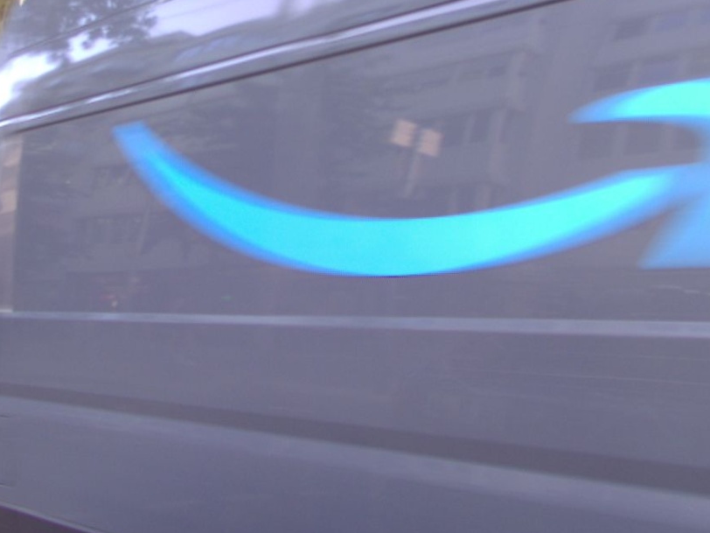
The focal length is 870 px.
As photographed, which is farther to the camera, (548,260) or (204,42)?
(204,42)

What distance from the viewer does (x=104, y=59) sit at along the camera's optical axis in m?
2.91

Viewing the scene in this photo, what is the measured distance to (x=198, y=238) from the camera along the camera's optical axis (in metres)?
2.55

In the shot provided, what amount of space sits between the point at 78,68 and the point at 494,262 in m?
1.75

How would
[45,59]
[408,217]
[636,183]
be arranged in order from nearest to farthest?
[636,183]
[408,217]
[45,59]

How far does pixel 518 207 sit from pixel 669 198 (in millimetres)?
308

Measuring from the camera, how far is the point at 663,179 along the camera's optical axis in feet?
5.55

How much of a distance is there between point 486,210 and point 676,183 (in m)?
0.40

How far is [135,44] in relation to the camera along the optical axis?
9.11 ft

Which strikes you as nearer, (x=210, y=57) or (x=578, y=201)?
(x=578, y=201)

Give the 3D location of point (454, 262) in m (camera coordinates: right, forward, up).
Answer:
(0.22, 2.02, 0.01)

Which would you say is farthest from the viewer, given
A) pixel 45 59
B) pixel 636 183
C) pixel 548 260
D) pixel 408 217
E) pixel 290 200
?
pixel 45 59

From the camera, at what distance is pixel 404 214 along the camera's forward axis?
2.10 m

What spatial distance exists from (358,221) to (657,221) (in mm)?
717

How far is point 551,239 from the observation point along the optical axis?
184 cm

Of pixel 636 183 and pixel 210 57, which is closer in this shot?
pixel 636 183

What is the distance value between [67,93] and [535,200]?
5.95 ft

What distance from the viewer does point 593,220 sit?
5.84 ft

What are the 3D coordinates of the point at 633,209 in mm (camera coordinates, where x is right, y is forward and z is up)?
(520, 1744, 105)

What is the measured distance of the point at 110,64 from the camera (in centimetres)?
283

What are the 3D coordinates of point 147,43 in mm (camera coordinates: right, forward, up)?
(-676, 2767, 705)

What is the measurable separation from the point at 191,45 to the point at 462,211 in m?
1.10

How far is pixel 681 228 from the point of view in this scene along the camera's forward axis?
1.68 m
